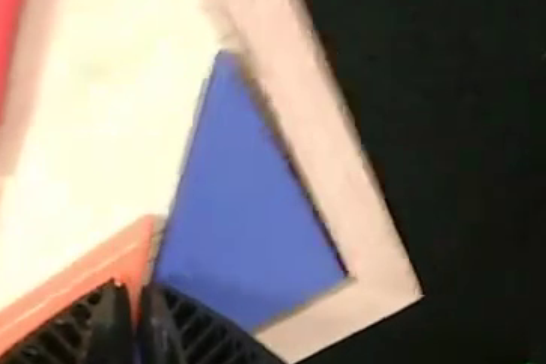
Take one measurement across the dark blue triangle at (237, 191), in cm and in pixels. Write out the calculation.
Actual size ≈ 2.6 cm
Edge pixels: (166, 228), (291, 165)
Apparent size = √((291 − 166)² + (228 − 165)²) = 140 px
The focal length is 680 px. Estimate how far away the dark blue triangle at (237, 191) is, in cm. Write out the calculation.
Depth = focal length × actual size ÷ apparent size = 680 × 2.6 ÷ 140 = 12.6 cm
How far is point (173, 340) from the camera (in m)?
0.11
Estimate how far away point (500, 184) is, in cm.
13.7
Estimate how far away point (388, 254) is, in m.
0.13
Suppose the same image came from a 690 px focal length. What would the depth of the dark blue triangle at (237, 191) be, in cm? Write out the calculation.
Depth = focal length × actual size ÷ apparent size = 690 × 2.6 ÷ 140 = 12.8 cm
